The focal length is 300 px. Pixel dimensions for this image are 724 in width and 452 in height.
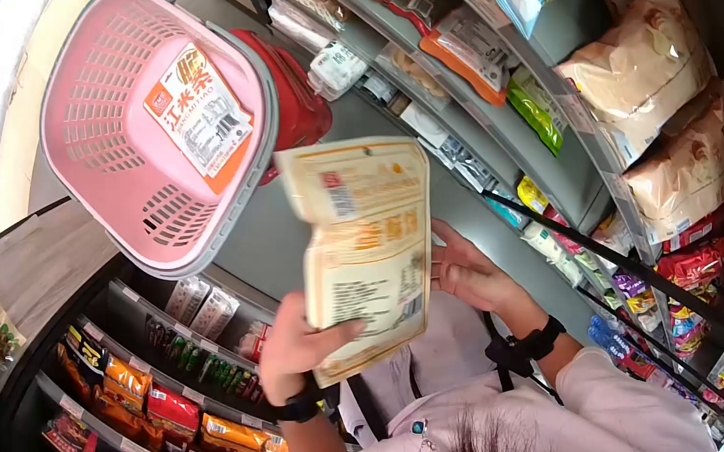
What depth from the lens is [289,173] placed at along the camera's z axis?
0.217 metres

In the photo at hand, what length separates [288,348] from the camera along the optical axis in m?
0.250

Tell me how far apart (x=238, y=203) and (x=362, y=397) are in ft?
1.140

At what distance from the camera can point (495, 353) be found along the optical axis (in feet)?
1.090

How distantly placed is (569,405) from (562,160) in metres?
0.489

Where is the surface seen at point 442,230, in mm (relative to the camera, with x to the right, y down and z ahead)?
(90, 5, 326)

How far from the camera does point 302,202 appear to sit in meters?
0.220

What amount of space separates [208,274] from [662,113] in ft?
3.945

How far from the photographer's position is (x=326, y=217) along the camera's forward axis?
225 millimetres

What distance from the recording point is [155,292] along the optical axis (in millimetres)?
928

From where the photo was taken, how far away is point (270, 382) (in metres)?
0.253

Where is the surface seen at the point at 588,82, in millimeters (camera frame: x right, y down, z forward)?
(204, -133, 193)

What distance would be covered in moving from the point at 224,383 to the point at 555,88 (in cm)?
106.3

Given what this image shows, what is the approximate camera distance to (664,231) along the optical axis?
0.848 feet

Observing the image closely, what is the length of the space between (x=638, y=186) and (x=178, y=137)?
2.480 feet

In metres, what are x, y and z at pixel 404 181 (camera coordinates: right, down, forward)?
(0.038, -0.040, 0.269)

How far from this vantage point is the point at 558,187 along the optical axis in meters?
0.522

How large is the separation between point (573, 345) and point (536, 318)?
66 millimetres
